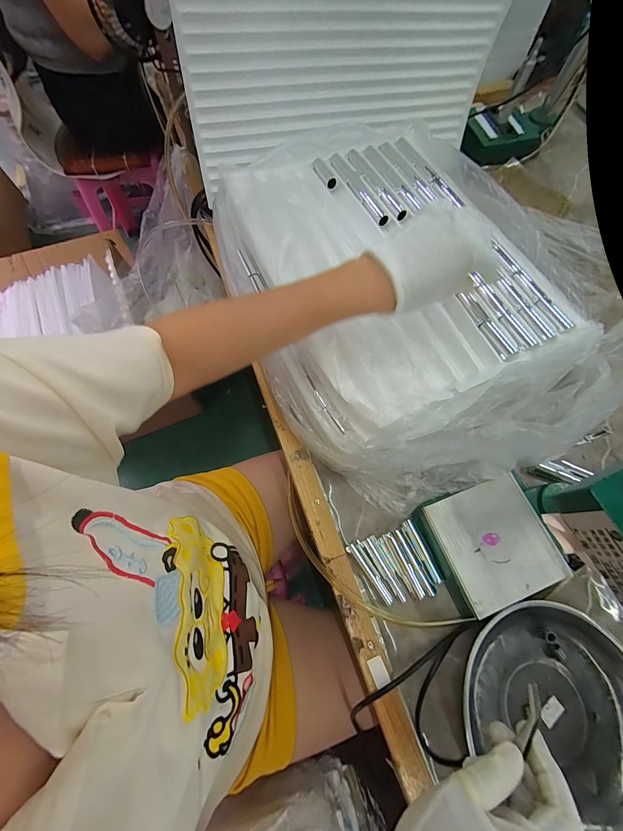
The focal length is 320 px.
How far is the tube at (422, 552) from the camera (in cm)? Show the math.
Opposite edges: (405, 521), (441, 584)
Actual size ≈ 8.9 cm
Size in the image = √((441 - 405)² + (584 - 521)²) = 73 px
Distance from the camera = focal length × actual size / size in the image = 320 × 8.9 / 73 = 39.0 cm
